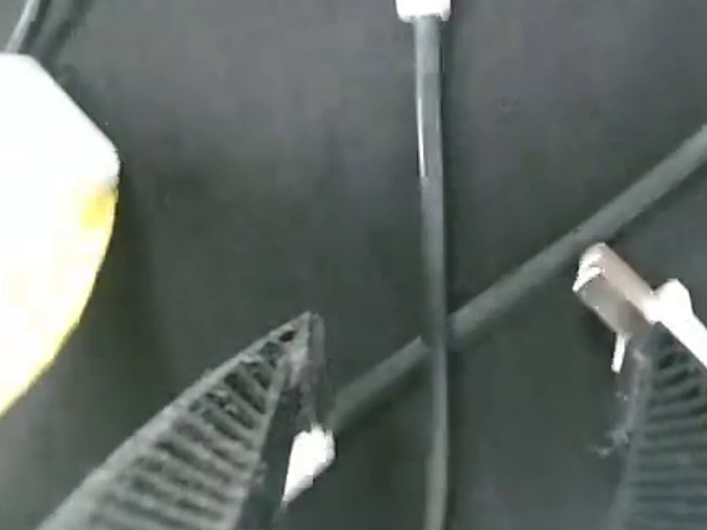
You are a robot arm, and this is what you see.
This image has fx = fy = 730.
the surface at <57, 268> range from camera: 141 mm
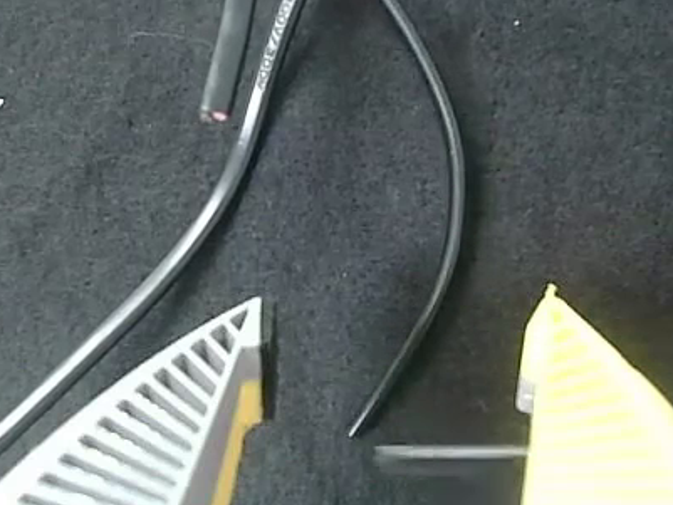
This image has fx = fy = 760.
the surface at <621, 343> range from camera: 141 mm
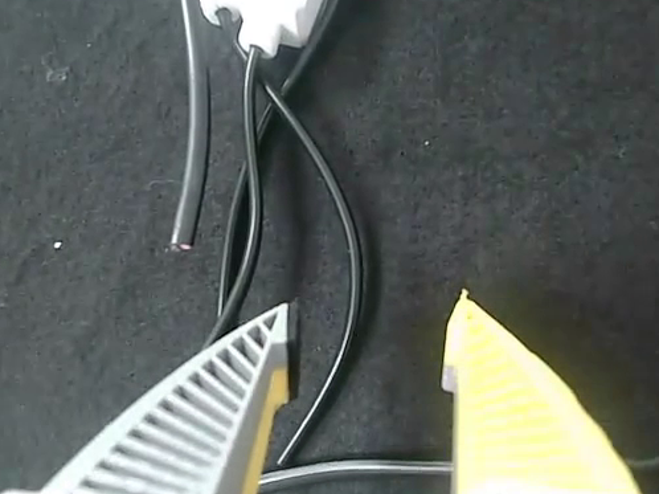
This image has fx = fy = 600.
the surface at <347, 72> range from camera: 161 mm
